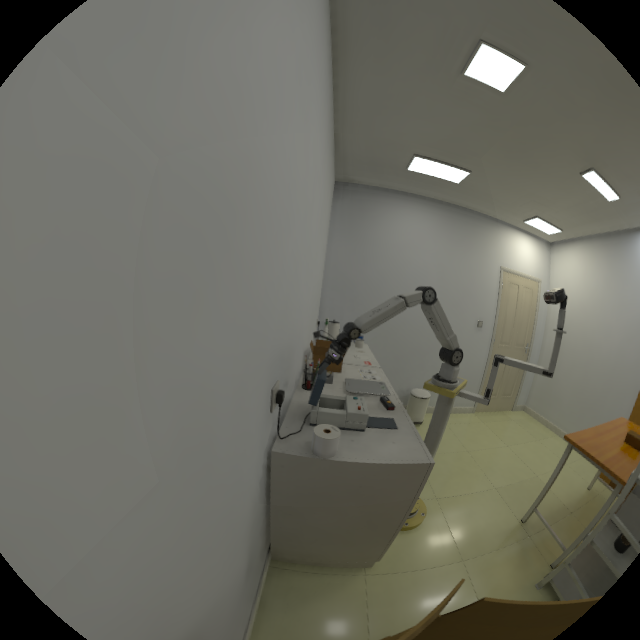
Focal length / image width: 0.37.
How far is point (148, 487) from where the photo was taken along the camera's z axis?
0.147 m

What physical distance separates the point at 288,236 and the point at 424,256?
2.335 meters

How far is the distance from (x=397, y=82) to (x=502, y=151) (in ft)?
3.345

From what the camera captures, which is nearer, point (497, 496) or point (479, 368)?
point (497, 496)

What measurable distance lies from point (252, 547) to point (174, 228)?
90.2cm

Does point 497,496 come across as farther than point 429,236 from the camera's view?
No

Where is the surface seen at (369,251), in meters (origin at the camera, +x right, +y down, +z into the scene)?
(0.555, -0.768, 2.562)

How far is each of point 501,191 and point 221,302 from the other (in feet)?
9.183

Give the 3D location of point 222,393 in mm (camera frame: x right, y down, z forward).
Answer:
(-150, 113, 335)

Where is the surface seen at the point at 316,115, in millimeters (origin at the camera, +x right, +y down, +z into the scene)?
(-14, -823, 712)

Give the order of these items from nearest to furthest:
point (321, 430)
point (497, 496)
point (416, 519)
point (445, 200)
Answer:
1. point (321, 430)
2. point (416, 519)
3. point (497, 496)
4. point (445, 200)

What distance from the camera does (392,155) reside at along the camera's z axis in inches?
68.29

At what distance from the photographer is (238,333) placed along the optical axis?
384 millimetres

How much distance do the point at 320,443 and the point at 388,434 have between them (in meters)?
0.324

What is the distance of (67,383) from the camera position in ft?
0.269

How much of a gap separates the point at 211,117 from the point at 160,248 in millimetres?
157

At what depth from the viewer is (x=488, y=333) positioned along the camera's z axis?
2570 millimetres

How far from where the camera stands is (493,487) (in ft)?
4.153

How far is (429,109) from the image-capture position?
1.019m

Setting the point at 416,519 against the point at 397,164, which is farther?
the point at 397,164

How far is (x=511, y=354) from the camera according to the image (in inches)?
101.46

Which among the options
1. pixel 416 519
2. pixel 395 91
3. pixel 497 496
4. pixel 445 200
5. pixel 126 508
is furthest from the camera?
pixel 445 200

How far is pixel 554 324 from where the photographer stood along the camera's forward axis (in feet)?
7.466
